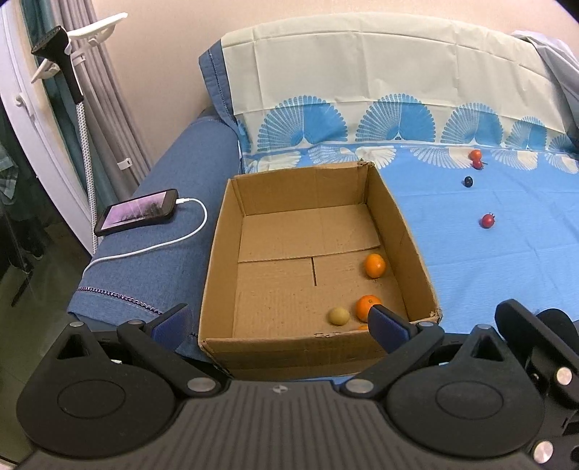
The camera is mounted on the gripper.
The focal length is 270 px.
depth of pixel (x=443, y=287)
approx. 41.4 cm
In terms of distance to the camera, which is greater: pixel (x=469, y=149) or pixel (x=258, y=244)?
pixel (x=469, y=149)
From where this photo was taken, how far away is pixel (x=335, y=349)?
approx. 28.7 cm
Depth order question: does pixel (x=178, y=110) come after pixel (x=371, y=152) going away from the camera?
yes
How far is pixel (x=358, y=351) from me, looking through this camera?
approx. 29.5 cm
